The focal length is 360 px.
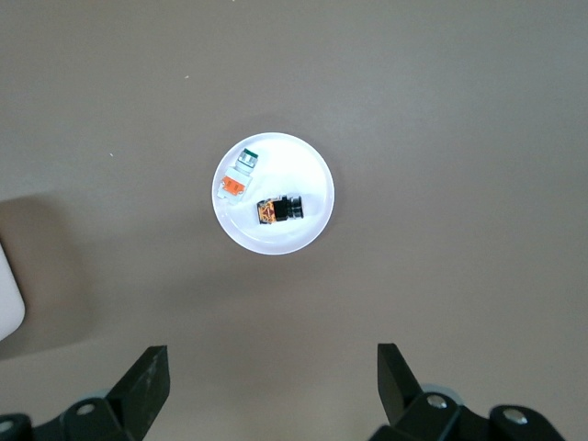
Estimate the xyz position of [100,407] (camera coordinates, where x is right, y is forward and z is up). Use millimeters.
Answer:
(-58, 105, -55)

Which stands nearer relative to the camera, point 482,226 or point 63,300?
point 482,226

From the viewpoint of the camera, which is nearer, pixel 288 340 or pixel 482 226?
pixel 482 226

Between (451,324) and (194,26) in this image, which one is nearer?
(194,26)

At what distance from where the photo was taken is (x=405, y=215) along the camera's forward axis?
0.551 m

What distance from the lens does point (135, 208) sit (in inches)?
21.99

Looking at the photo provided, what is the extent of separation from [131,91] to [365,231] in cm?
41.2

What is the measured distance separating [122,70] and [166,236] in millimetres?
257

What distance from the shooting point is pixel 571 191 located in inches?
21.23

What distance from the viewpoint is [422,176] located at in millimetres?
541

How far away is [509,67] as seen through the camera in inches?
20.08

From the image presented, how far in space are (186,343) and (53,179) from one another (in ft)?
1.108

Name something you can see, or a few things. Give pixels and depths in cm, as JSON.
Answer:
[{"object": "orange switch", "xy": [278, 211], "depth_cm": 52.8}, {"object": "white plate", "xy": [312, 166], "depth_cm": 53.5}]

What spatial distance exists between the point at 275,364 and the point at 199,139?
38.8 cm

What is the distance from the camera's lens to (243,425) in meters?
0.624

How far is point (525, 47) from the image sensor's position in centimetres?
50.5

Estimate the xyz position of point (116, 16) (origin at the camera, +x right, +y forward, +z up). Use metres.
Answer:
(-0.260, 0.510, 0.298)

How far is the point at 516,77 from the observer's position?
0.512 metres
